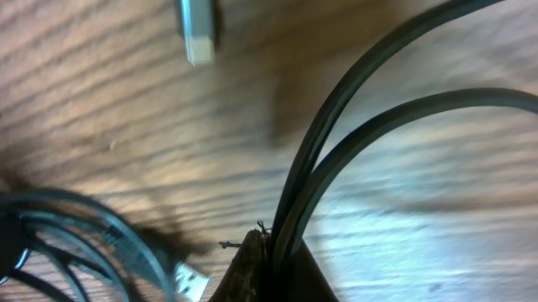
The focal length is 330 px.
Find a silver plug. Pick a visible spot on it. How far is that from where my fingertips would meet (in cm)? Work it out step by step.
Where the fingertips would meet: at (282, 249), depth ≈ 9.5 cm
Silver plug: at (196, 7), depth ≈ 9.9 cm
Ahead = object depth - fingertip depth = 9.9 - 9.5 = 0.4 cm
Right of the fingertips ≈ -2.6 cm
Down from the fingertips ≈ -7.1 cm
Straight-line distance = sqrt(ahead^2 + right^2 + down^2) = sqrt(0.4^2 + (-2.6)^2 + (-7.1)^2) = 7.6 cm
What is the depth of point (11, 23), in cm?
11.3
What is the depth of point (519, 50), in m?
0.095
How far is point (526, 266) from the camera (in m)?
0.124
